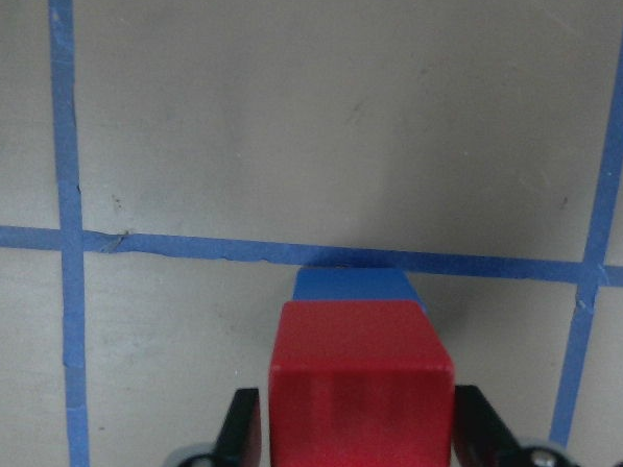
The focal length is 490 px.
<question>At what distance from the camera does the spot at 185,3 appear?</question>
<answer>0.199 m.</answer>
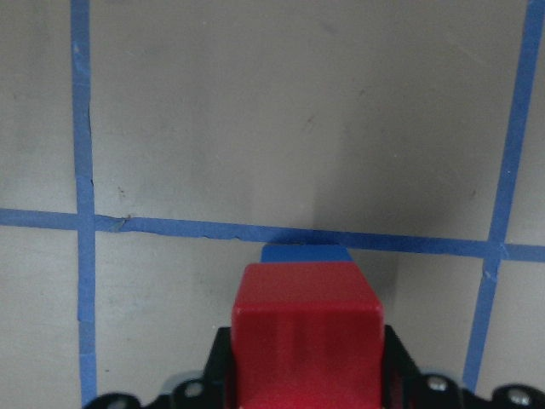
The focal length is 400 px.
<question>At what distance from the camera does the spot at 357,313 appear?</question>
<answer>0.131 m.</answer>
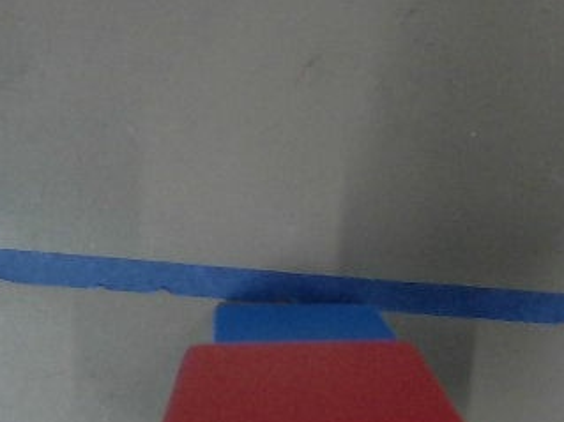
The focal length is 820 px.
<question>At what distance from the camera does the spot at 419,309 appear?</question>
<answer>0.248 m.</answer>
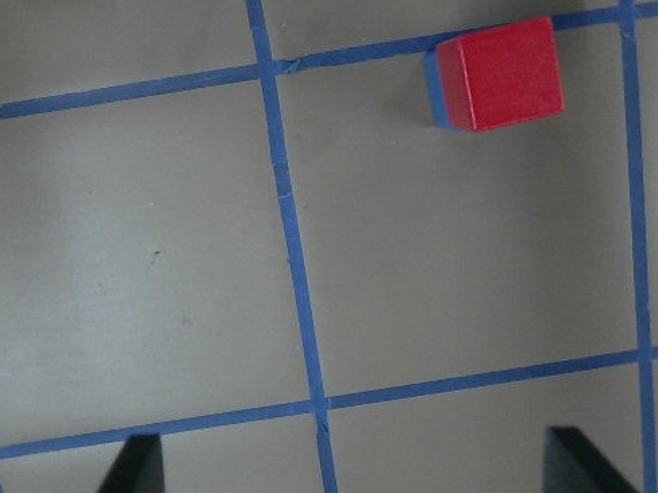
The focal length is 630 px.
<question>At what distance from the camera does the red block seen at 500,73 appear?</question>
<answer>0.324 m.</answer>
